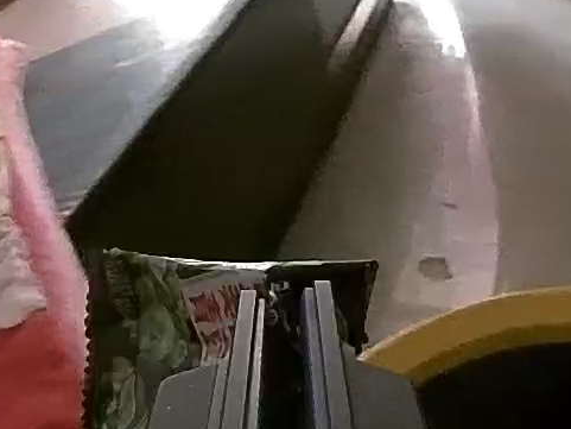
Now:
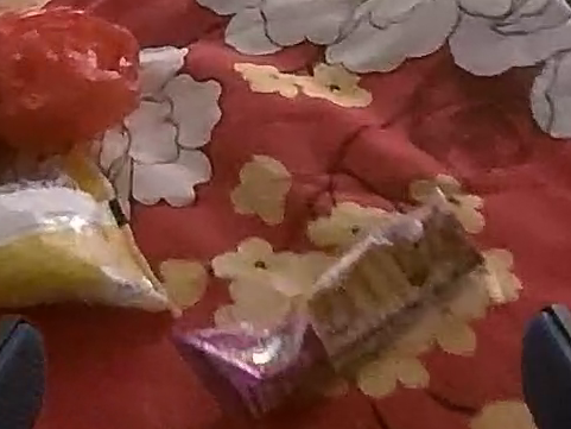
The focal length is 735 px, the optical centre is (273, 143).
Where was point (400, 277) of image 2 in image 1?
out of view
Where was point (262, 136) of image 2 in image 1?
out of view
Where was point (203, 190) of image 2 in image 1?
out of view
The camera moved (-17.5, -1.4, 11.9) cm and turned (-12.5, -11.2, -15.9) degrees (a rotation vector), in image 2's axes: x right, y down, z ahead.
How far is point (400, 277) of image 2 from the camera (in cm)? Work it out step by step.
In image 1: out of view, so can't triangulate
Estimated depth ≈ 19.4 cm
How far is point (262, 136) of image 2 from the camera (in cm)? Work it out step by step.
In image 1: out of view, so can't triangulate
Estimated depth ≈ 24.3 cm
